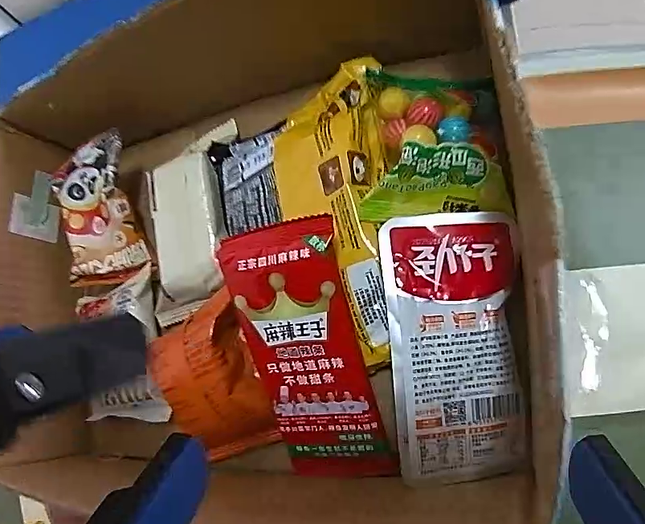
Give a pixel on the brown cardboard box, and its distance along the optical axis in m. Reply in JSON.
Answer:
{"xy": [262, 0], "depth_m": 0.231}

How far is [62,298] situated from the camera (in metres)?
0.347

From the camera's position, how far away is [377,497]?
0.662 feet

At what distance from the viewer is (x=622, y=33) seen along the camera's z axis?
2.939ft

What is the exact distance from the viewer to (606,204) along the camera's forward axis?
22.8 centimetres

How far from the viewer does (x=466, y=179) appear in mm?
220

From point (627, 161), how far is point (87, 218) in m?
0.339

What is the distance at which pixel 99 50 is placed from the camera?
25.6 cm

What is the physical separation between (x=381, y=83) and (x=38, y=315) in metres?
0.285

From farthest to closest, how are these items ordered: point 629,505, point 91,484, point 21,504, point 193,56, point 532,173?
point 21,504 > point 193,56 > point 91,484 > point 532,173 > point 629,505

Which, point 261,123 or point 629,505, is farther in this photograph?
point 261,123

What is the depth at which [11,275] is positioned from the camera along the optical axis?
1.010 feet

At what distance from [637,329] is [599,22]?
3.422 feet

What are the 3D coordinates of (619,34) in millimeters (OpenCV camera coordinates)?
(654, -541, 899)

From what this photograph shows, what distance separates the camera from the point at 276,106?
314 millimetres

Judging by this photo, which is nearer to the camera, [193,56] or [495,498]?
[495,498]

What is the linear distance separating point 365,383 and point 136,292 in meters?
0.168

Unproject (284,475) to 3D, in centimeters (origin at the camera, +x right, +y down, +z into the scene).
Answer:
(-2.4, 11.9, 26.1)
